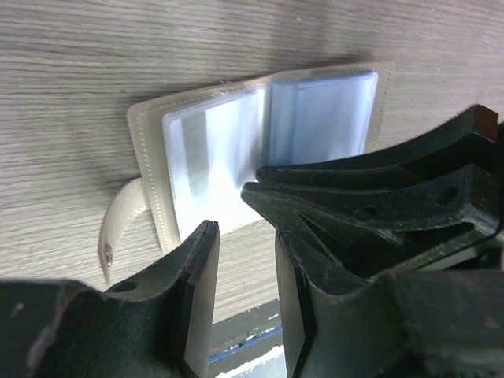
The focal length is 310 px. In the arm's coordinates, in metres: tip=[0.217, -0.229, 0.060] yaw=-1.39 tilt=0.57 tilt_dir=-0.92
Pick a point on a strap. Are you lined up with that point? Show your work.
Strap: pixel (130, 202)
Spot straight below the gripper: (212, 188)
Offset right in the picture ≈ -0.044 m
Offset up in the picture ≈ 0.004 m
Picture right, in the arm's axes = (cos(yaw), sin(yaw)) = (cos(-1.39), sin(-1.39)) = (0.180, -0.984)
Picture up, in the arm's axes = (-sin(yaw), cos(yaw)) = (0.984, 0.180)
Move = offset right × picture right + offset up × picture up = -0.044 × (0.180, -0.984) + 0.004 × (0.984, 0.180) = (-0.004, 0.044) m
Goal = tip + move = (0.217, -0.229) + (-0.004, 0.044) = (0.213, -0.185) m
Distance to move = √((-0.004)² + 0.044²) = 0.044 m
Lined up (within 0.02 m)? 0.044 ≥ 0.02, so no
